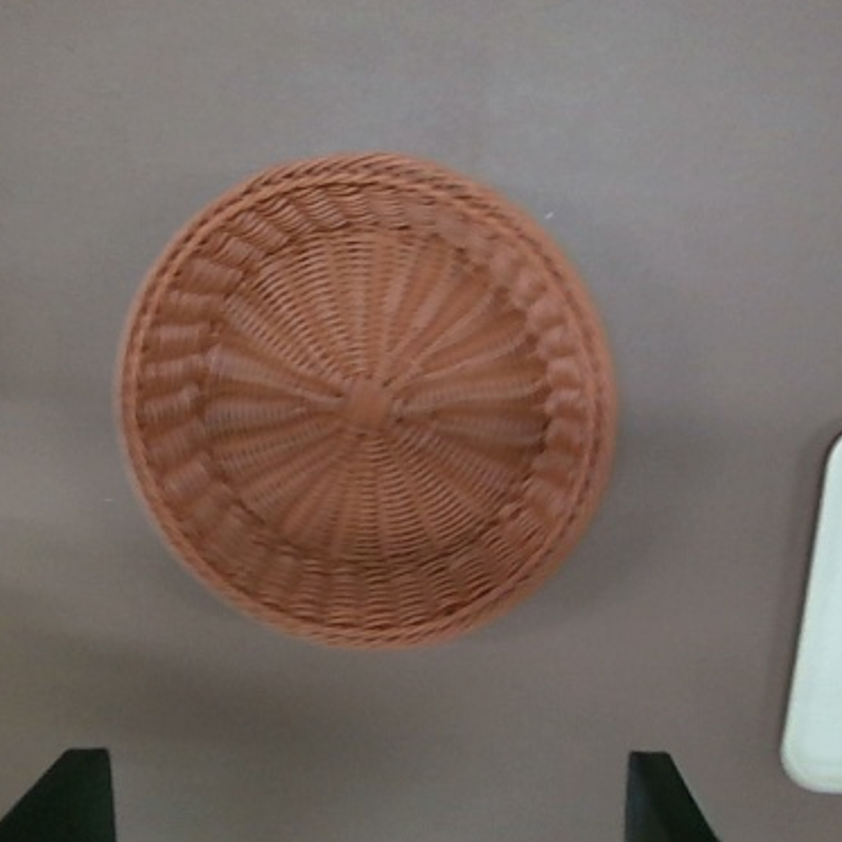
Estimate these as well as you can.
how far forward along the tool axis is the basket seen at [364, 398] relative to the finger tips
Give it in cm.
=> around 40.0 centimetres
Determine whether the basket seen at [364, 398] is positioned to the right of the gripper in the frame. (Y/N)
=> N
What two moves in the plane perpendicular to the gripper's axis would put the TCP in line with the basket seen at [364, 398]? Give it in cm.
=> 3.4 centimetres left, then 4.0 centimetres up
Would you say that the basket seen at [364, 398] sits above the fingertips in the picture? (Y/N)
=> Y
